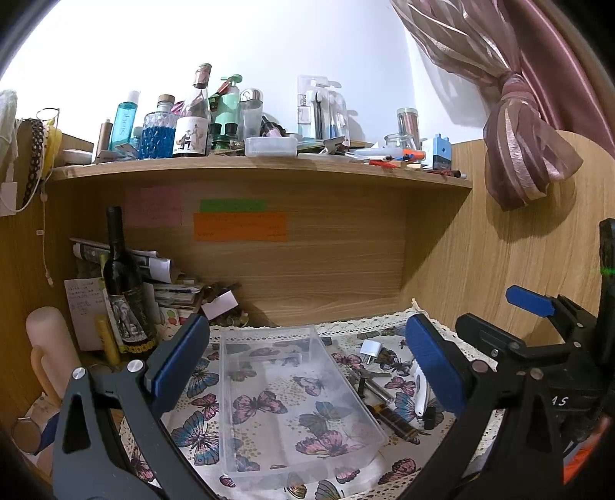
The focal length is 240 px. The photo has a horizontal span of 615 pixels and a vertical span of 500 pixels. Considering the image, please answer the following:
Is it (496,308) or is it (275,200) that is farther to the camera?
(275,200)

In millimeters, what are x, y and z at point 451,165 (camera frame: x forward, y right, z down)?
(410, 304, -175)

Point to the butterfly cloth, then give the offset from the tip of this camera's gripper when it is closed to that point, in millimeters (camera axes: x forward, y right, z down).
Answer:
(200, 430), offset (85, -139, 201)

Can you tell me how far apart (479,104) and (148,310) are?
2.556 ft

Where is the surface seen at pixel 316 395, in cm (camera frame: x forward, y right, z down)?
(31.5, 1.3, 22.7)

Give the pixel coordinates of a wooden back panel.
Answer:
(307,262)

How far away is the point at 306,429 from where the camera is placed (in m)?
0.248

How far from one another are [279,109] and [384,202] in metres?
0.341

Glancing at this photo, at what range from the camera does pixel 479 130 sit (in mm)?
363

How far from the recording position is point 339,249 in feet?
1.827

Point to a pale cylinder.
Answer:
(50,346)

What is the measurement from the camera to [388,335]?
1.614 feet

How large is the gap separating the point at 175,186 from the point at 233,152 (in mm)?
247

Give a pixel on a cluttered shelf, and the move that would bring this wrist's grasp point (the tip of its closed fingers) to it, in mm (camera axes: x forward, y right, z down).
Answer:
(250, 169), offset (160, -74, -139)

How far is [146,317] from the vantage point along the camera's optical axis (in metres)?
0.316

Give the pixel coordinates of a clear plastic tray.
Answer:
[291,400]

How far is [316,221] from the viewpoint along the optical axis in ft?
1.740

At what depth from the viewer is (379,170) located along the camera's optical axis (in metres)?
0.313

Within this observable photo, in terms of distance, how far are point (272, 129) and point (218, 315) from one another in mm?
371

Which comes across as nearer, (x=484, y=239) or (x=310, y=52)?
(x=484, y=239)

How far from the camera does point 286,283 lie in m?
0.541

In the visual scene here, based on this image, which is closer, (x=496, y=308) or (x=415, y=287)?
(x=496, y=308)

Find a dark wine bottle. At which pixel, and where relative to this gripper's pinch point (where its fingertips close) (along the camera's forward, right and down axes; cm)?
[125, 292], offset (15.0, -28.1, 3.2)
